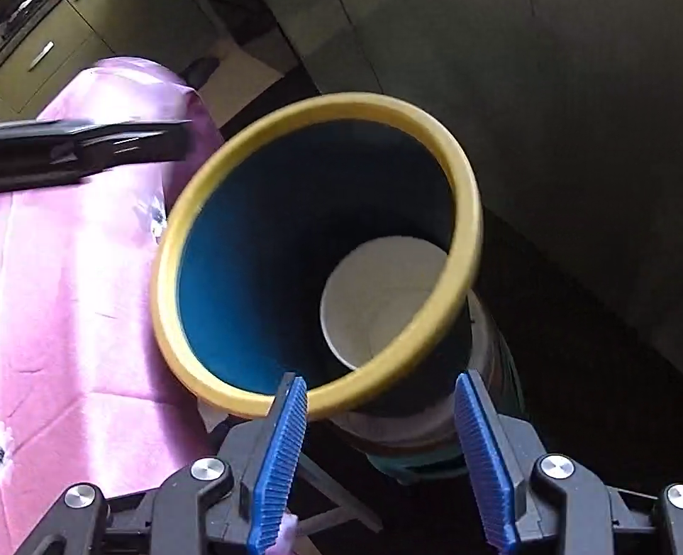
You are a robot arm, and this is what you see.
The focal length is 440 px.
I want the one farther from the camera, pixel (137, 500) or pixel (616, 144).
Pixel (616, 144)
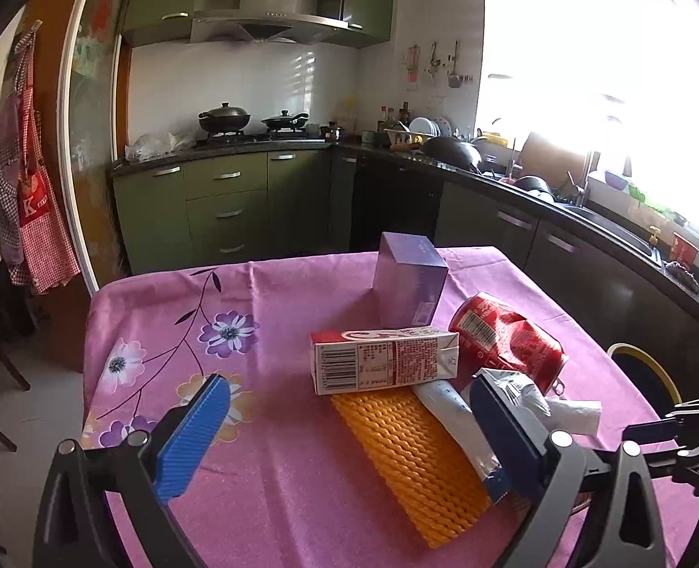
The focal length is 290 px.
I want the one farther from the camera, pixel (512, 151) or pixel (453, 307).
Pixel (512, 151)
